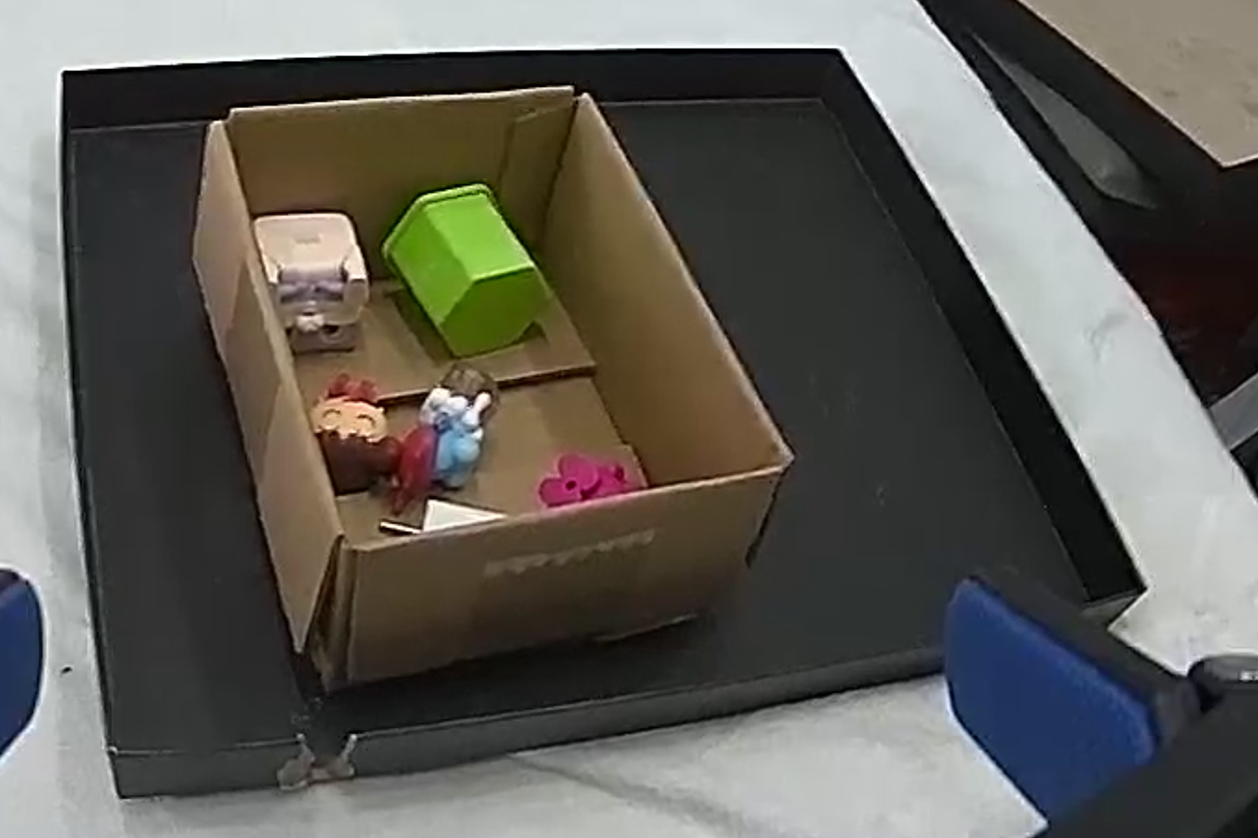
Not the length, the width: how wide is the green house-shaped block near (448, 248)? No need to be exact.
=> It measures about 45 mm.
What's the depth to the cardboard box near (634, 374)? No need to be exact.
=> Estimated at 529 mm.
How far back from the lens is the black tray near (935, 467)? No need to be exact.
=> The black tray near (935, 467) sits about 577 mm away.
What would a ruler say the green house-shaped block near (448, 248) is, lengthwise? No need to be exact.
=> Probably 67 mm.
